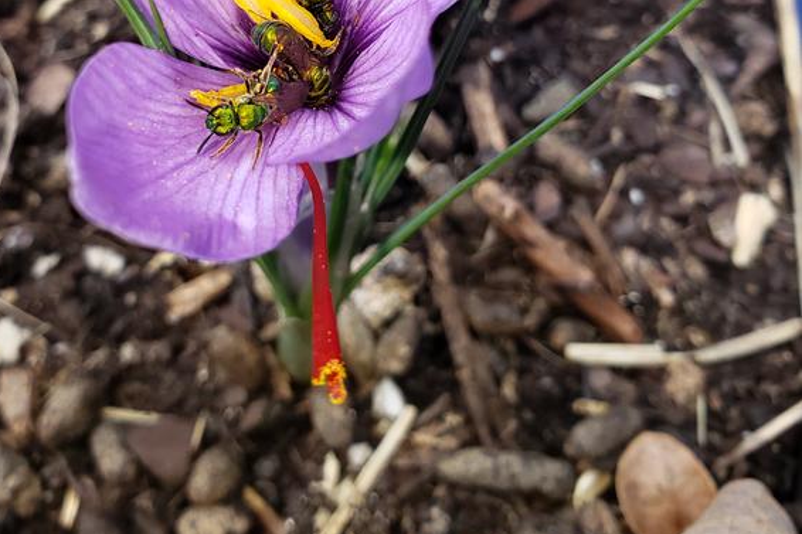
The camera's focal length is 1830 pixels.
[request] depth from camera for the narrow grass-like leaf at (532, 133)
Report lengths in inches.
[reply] The depth is 7.5 in.
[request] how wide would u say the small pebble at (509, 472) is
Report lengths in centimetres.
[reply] It measures about 0.5 cm.
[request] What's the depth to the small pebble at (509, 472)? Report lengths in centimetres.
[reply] Somewhere near 24.0 cm.
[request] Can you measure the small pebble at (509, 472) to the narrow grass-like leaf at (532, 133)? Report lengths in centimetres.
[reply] I get 6.8 cm.
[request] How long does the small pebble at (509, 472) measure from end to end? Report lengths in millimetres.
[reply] That's around 18 mm.
